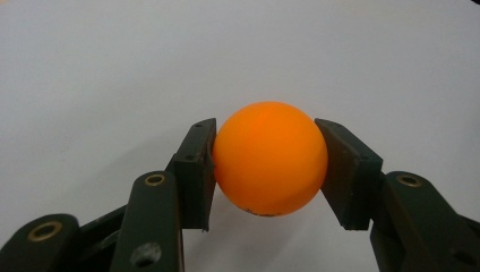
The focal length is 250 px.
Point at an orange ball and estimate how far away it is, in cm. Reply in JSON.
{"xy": [271, 155], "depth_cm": 8.2}
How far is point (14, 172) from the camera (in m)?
0.121
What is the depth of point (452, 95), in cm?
19.3
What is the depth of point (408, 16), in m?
0.239
